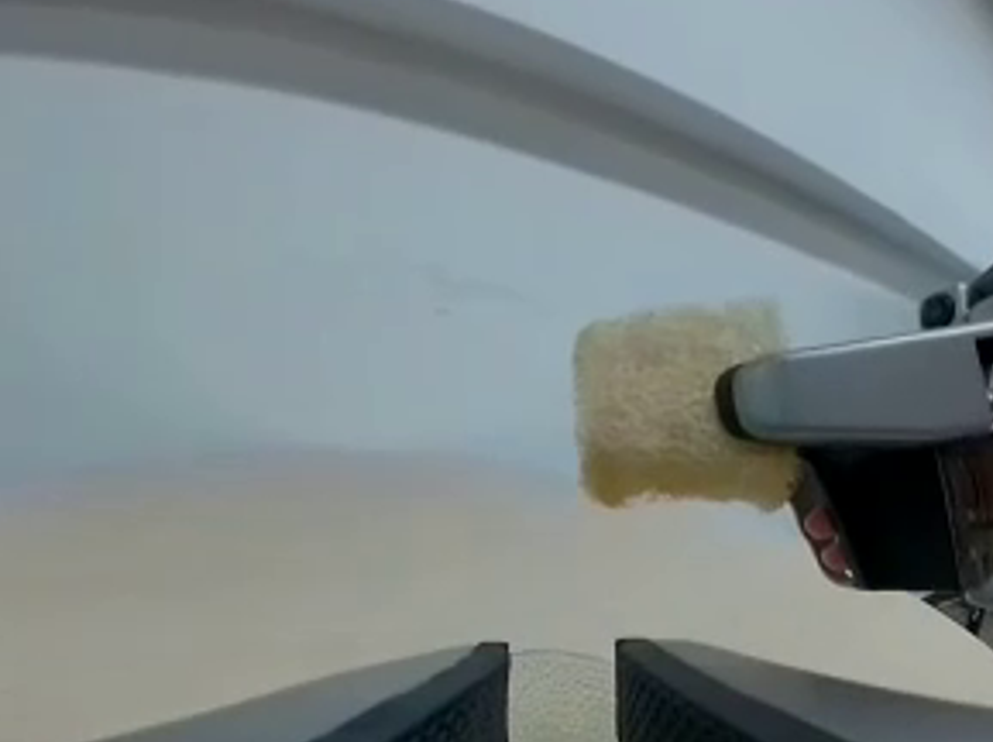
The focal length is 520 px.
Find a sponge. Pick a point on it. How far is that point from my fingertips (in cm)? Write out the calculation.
Where the fingertips would meet: at (612, 625), depth ≈ 11.0 cm
Sponge: at (682, 407), depth ≈ 15.7 cm
Forward = object depth - fingertip depth = 15.7 - 11.0 = 4.7 cm
Right of the fingertips ≈ 2.4 cm
Down from the fingertips ≈ -4.7 cm
Distance = sqrt(forward^2 + right^2 + down^2) = sqrt(4.7^2 + 2.4^2 + (-4.7)^2) = 7.1 cm
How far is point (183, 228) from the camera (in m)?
0.617
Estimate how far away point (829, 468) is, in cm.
16.7
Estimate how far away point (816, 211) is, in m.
1.215
